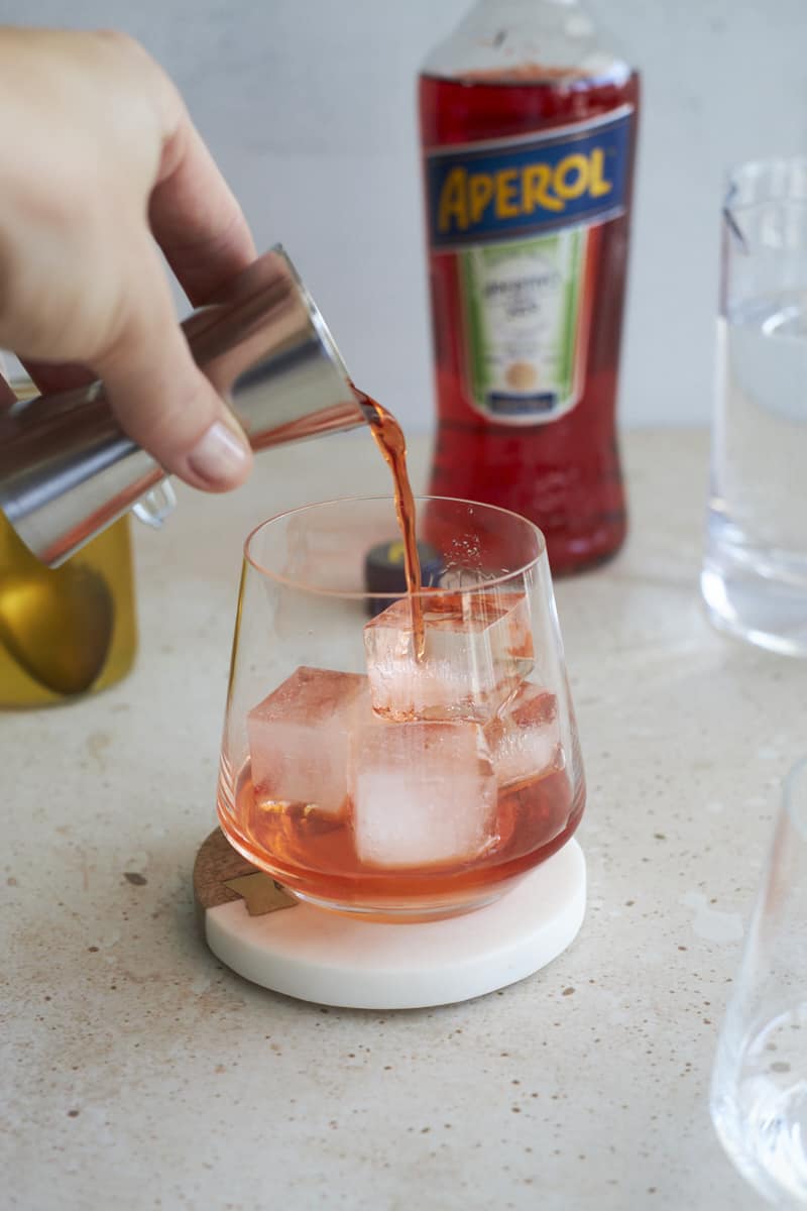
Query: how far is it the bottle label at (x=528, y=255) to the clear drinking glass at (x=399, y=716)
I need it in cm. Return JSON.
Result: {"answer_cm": 26.6}
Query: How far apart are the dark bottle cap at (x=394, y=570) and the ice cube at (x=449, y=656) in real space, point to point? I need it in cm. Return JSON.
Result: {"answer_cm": 18.5}
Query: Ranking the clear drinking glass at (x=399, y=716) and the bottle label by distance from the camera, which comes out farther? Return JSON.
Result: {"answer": "bottle label"}
